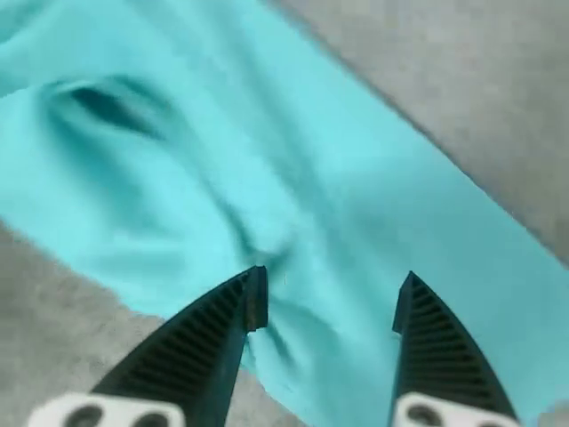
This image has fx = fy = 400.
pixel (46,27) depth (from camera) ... 6 inches
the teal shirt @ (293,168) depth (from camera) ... 7 inches
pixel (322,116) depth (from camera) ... 6 inches
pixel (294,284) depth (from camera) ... 7 inches
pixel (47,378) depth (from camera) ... 8 inches
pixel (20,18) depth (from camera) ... 6 inches
